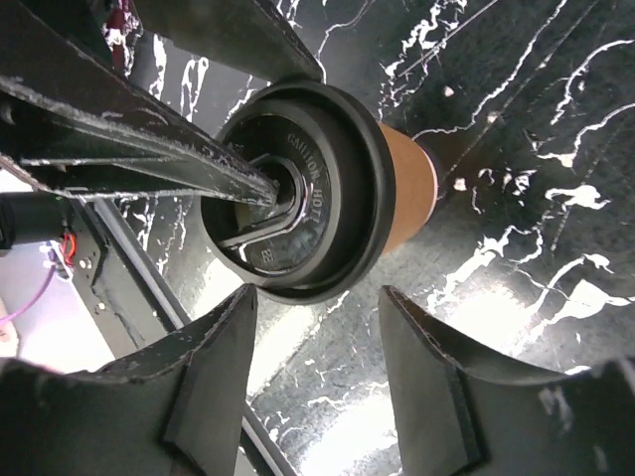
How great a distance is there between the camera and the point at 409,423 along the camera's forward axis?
0.321 ft

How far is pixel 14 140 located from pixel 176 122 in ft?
0.16

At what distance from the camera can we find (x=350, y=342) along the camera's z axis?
0.26m

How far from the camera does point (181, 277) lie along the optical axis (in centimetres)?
37.3

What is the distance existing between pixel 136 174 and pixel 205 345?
8.2 cm

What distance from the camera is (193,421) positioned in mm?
75

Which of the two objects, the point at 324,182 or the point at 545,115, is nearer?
the point at 324,182

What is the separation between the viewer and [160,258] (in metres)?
0.39

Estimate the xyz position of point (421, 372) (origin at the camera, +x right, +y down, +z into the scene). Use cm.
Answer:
(2.3, 3.0, 8.6)

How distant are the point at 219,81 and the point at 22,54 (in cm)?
23.7

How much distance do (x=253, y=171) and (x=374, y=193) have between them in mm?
42

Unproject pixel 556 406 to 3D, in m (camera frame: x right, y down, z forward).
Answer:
(0.027, 0.019, 0.043)

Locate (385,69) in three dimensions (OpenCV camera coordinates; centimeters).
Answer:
(3.9, -9.7, 22.2)

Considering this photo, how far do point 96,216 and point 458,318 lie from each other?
1.381 ft

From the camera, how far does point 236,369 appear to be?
0.11 metres

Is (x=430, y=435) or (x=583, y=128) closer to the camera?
(x=430, y=435)

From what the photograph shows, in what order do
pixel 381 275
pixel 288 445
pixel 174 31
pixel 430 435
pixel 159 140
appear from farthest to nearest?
pixel 288 445 > pixel 381 275 > pixel 174 31 > pixel 159 140 > pixel 430 435

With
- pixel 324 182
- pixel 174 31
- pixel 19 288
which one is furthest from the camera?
pixel 19 288

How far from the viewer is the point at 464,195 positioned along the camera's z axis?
0.673ft

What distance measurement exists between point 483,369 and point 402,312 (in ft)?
0.14

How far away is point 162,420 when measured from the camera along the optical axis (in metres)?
0.06

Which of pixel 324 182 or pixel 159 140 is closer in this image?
pixel 159 140

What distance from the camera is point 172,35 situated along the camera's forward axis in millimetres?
155
